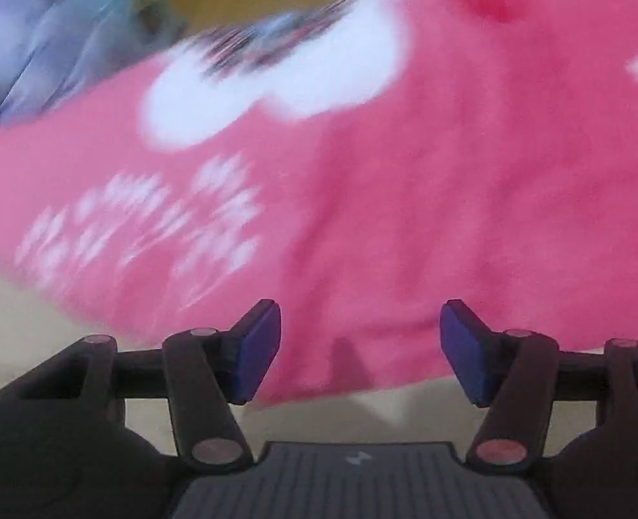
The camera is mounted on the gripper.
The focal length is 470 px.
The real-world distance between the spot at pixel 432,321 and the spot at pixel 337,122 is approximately one hundred seventeen millimetres.
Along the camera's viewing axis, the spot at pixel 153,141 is two hundred eighty-two millimetres out.
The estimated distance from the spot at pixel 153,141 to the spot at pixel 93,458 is two hundred fifty-seven millimetres.
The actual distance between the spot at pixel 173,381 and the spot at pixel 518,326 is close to one hundred forty-eight millimetres.
